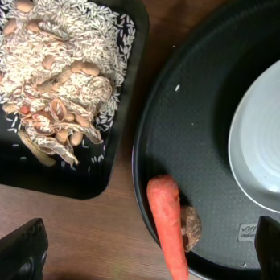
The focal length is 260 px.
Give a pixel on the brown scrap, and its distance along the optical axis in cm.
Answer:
[192,227], 27.9 cm

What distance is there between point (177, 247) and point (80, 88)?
189mm

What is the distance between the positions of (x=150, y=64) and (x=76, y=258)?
9.65 inches

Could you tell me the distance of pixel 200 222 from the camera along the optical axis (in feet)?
1.02

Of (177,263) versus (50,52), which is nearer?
(50,52)

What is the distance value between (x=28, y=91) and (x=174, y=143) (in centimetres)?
15.3

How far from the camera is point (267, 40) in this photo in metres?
0.25

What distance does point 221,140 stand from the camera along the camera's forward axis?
11.15 inches

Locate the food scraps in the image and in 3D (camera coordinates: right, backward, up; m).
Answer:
(48, 82), at (-0.082, -0.241, 0.052)

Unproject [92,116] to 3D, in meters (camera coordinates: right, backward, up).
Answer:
(-0.047, -0.263, 0.024)

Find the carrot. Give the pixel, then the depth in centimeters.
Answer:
(167, 227), 26.8 centimeters

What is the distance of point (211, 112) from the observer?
0.27 metres

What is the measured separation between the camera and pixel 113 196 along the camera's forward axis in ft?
0.98

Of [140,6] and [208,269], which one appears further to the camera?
[208,269]

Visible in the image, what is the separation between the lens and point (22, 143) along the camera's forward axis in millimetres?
273

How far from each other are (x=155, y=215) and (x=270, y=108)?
16.3 cm

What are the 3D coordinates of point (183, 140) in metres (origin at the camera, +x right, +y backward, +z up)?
(0.047, -0.281, 0.000)

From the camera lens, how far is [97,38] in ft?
0.80

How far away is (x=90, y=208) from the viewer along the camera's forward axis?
30.3cm
